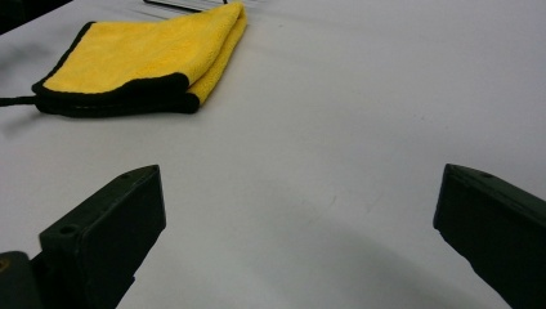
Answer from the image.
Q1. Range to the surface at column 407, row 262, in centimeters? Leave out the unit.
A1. 12.8

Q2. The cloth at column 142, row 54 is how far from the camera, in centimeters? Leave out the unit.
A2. 27.8

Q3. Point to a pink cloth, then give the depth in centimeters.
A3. Pink cloth not found

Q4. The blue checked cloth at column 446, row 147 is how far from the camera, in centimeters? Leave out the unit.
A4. Can't see any blue checked cloth

